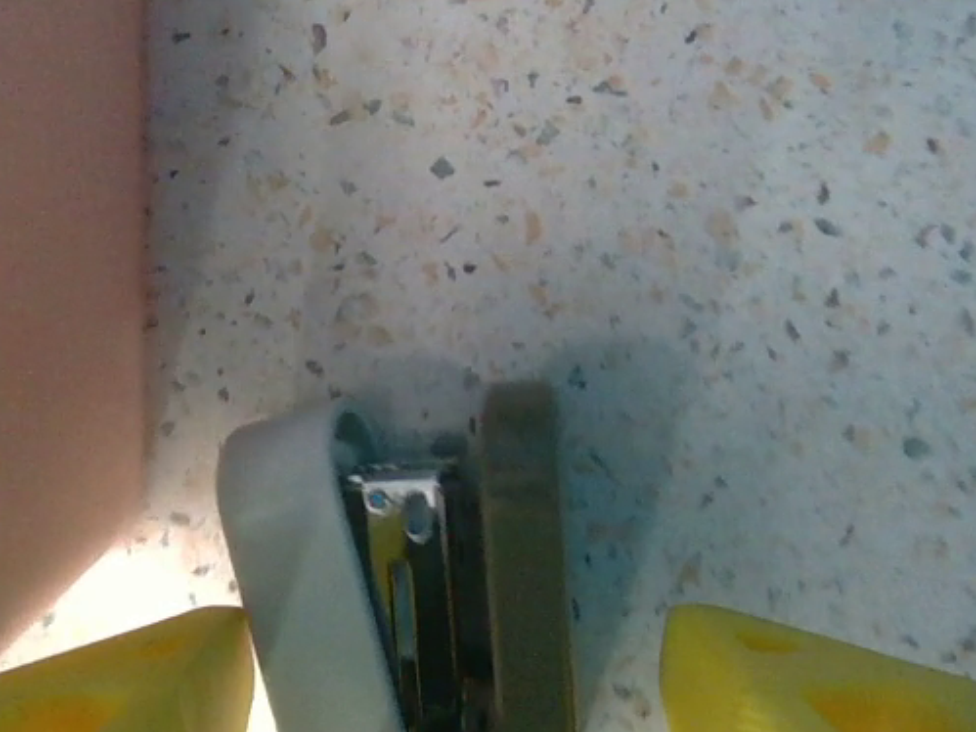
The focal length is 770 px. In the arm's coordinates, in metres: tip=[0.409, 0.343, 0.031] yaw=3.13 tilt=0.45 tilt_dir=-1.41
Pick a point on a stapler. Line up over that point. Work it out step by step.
Stapler: pixel (403, 580)
Where the gripper would land: (454, 642)
Offset right in the image ≈ -0.005 m
Offset up in the image ≈ 0.009 m
Image right, in the arm's axes = (cos(yaw), sin(yaw)) = (cos(3.13), sin(3.13)) = (-1.000, 0.012)
Image up, in the arm's axes = (-sin(yaw), cos(yaw)) = (-0.012, -1.000)
Move = offset right × image right + offset up × image up = -0.005 × (-1.000, 0.012) + 0.009 × (-0.012, -1.000) = (0.005, -0.009) m
Goal = tip + move = (0.409, 0.343) + (0.005, -0.009) = (0.414, 0.334) m
Distance to move = √(0.005² + (-0.009)²) = 0.010 m
Already lined up (within 0.02 m)? 0.010 < 0.02, so yes
